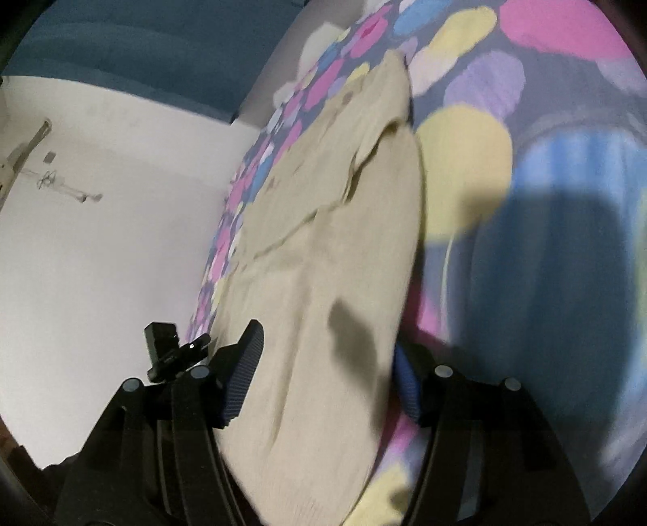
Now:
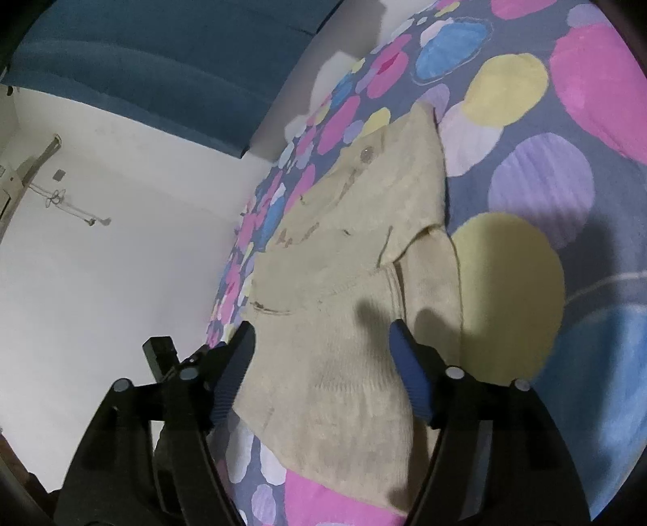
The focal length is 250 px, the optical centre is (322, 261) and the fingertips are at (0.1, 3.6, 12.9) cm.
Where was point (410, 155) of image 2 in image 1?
[381, 86]
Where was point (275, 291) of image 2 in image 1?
[264, 229]
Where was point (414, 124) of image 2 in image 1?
[387, 66]
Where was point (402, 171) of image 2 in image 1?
[375, 98]
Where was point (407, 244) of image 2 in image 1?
[376, 140]
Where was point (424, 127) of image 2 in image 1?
[395, 67]
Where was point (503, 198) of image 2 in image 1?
[455, 98]
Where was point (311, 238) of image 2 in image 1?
[297, 174]
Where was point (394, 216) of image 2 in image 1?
[367, 128]
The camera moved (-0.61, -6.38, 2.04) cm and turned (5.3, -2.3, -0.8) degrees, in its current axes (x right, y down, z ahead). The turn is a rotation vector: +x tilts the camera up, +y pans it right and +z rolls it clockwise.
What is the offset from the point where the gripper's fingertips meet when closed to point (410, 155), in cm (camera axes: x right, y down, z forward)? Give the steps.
Same point in image 1: (381, 86)
Lens distortion: too large to triangulate
Depth by eye: about 19.7 cm
Right of the camera: about 7.7 cm
Down from the camera: about -9.3 cm
From the fingertips = (right, down, depth) - fingertips = (7.7, -9.3, 19.7) - (0.1, 3.6, 12.9) = (7.6, -12.9, 6.8) cm
Would closing now pinch that exact spot? no
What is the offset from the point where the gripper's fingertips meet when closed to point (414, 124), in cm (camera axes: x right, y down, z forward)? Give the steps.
Same point in image 1: (387, 66)
Lens distortion: too large to triangulate
Depth by eye: about 20.6 cm
Right of the camera: about 9.0 cm
Down from the camera: about -13.4 cm
From the fingertips = (right, down, depth) - fingertips = (9.0, -13.4, 20.6) - (0.1, 3.6, 12.9) = (8.9, -17.0, 7.7) cm
Would closing now pinch that exact spot? no
